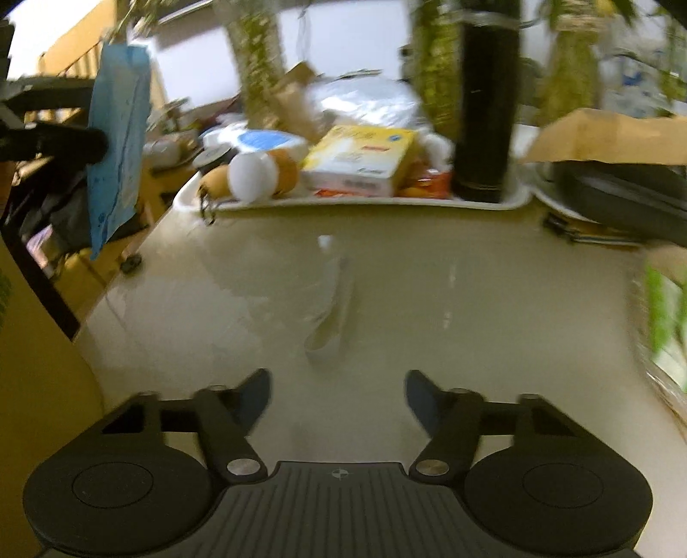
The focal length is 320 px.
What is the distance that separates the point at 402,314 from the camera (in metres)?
0.209

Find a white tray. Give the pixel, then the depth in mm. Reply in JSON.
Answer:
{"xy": [356, 201], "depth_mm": 279}

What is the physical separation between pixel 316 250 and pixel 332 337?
0.086m

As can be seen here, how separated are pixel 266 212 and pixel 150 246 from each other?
0.137 meters

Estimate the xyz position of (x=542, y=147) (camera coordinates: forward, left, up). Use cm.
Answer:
(22.6, -18.4, 13.7)

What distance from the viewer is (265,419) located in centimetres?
17.1

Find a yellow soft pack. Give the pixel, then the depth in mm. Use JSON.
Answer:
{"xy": [365, 159], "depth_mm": 291}

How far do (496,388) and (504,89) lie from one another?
0.766ft

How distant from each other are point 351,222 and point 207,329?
15.0cm

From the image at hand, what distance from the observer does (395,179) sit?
28.4 centimetres

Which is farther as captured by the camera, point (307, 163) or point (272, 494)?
point (307, 163)

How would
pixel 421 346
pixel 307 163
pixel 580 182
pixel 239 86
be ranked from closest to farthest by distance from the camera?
pixel 421 346
pixel 580 182
pixel 307 163
pixel 239 86

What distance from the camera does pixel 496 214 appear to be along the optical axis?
0.888 ft

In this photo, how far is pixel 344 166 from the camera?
292 mm

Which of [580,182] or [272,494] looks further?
[580,182]

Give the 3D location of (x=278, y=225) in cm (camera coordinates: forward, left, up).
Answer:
(29.1, 5.6, 6.7)

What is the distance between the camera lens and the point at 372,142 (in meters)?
0.306

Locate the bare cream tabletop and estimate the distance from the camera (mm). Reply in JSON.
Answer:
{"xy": [387, 301], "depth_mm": 218}

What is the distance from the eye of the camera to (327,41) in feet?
2.240

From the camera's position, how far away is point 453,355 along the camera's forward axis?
0.602 feet
